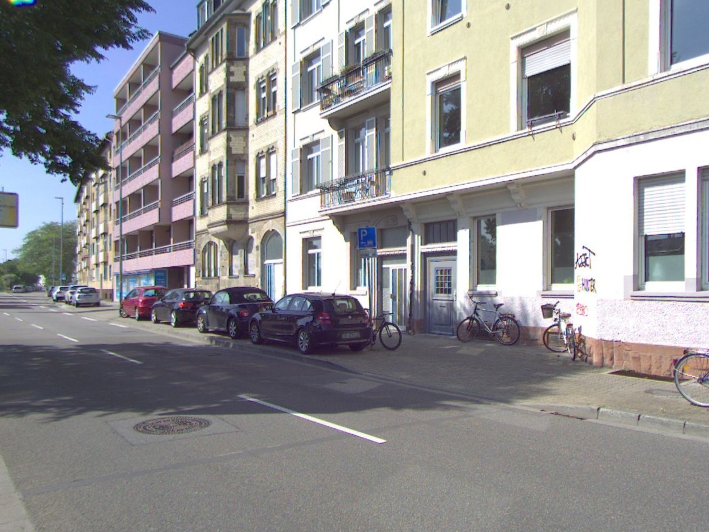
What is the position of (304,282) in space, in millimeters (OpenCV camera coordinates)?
(-2079, 646, 22950)

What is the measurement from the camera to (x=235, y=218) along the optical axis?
26.7m

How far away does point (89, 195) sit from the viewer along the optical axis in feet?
211

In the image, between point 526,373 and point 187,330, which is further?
point 187,330

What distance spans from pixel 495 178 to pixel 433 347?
14.3ft

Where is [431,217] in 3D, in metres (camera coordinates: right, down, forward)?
(2.35, -1.41, 17.26)

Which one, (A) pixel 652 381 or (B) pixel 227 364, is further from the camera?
(B) pixel 227 364

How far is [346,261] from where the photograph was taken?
20375 mm

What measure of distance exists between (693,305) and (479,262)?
24.1 feet

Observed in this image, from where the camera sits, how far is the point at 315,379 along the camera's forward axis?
34.6 feet

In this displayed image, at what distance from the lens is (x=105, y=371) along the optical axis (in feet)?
32.7

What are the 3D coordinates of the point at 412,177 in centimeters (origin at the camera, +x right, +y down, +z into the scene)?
(169, -247, 1647)

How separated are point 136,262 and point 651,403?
41750 millimetres

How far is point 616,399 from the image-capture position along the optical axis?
7.59 meters

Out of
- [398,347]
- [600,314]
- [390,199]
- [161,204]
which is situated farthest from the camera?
[161,204]

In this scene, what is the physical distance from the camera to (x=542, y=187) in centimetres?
1389

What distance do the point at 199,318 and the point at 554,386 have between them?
13.1 m

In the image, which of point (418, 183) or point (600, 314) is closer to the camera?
point (600, 314)

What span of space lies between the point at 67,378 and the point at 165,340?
22.9 feet

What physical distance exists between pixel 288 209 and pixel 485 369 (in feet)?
47.7

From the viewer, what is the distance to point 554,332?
12.6 meters

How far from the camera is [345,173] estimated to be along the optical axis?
20552 mm

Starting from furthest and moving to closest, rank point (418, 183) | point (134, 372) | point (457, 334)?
point (418, 183) → point (457, 334) → point (134, 372)
